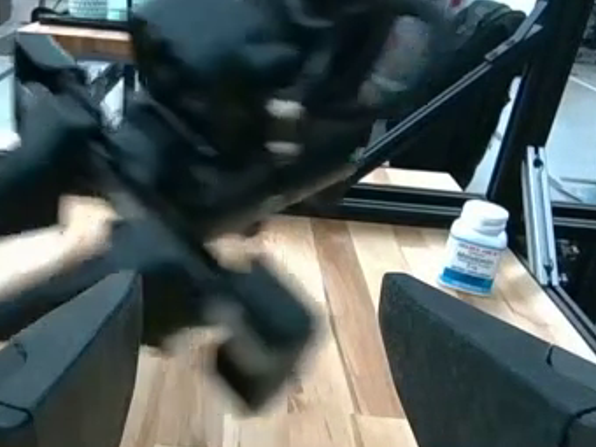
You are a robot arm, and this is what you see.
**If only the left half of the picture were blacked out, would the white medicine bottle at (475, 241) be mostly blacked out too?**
no

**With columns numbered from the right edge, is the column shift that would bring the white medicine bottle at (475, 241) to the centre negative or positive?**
positive

